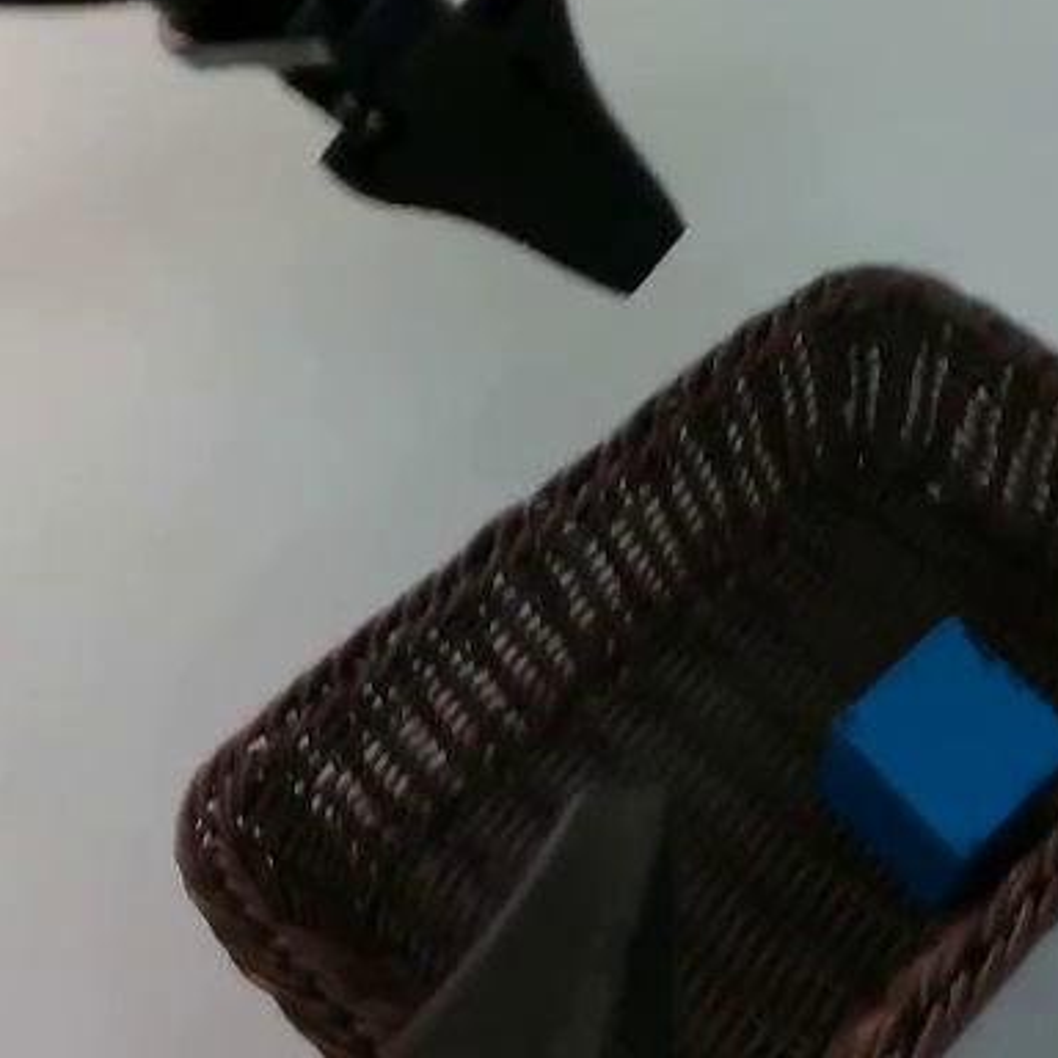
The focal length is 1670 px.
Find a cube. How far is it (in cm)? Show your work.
Position in the image: (954, 748)
Edge pixels: (865, 836), (1013, 673)
Span in pixels = √((1013 - 865)² + (836 - 673)²) = 220 px
Physical span ≈ 6.3 cm
Depth = focal length × physical span / span in pixels = 1670 × 6.3 / 220 = 47.8 cm
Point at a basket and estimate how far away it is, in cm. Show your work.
Position in the image: (414, 673)
Edge pixels: (553, 478), (983, 1006)
Span in pixels = √((983 - 553)² + (1006 - 478)²) = 681 px
Physical span ≈ 19.5 cm
Depth = focal length × physical span / span in pixels = 1670 × 19.5 / 681 = 47.8 cm
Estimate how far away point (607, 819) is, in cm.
10.8
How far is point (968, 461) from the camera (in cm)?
56.0
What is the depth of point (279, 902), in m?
0.44
